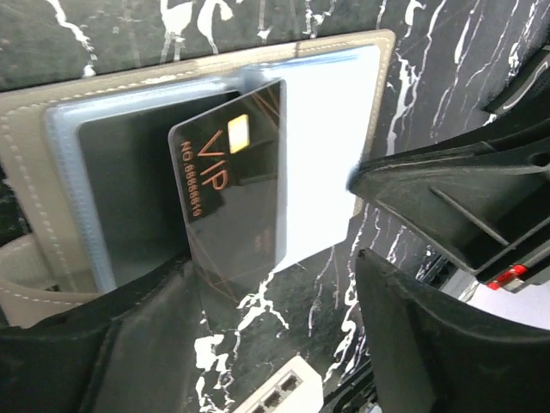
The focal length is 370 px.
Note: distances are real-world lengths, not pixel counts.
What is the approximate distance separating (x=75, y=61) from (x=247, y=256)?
93 mm

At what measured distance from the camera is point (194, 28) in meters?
0.116

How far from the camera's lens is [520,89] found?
0.315 metres

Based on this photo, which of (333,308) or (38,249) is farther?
(333,308)

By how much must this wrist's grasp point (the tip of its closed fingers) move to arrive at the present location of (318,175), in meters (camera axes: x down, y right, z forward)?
(-0.033, 0.018, 0.018)

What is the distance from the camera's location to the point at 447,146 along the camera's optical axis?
0.584 feet

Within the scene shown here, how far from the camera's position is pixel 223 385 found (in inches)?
8.98

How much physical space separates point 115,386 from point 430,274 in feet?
1.324

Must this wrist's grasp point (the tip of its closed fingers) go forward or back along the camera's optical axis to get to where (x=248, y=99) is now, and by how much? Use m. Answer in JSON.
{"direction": "back", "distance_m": 0.028}

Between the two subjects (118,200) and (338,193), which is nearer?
(118,200)

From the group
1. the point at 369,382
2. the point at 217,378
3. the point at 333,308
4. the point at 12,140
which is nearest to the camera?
the point at 12,140

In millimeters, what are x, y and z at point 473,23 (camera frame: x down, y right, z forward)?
(-115, 125, 229)

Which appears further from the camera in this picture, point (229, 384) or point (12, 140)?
point (229, 384)

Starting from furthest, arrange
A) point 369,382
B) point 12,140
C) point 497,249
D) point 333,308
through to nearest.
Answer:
point 369,382 → point 333,308 → point 497,249 → point 12,140

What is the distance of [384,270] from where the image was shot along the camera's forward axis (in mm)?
113

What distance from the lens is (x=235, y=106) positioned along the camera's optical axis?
0.389 ft

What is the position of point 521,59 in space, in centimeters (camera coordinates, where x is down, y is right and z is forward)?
(-12.6, 21.2, 31.1)

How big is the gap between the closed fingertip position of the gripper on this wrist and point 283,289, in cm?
8.1

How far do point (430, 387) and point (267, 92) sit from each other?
0.098 m

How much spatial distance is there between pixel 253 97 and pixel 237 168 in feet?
0.081

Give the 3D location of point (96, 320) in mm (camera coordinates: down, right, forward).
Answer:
(24, -37, 77)

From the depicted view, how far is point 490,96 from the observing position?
0.304 meters

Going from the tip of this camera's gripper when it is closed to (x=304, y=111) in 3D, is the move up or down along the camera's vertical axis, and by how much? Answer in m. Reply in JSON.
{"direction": "up", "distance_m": 0.056}

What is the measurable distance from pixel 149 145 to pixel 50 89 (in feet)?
0.093

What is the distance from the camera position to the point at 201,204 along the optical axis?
0.412ft

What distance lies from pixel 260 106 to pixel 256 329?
0.476 ft

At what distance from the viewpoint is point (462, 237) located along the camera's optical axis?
19.0cm
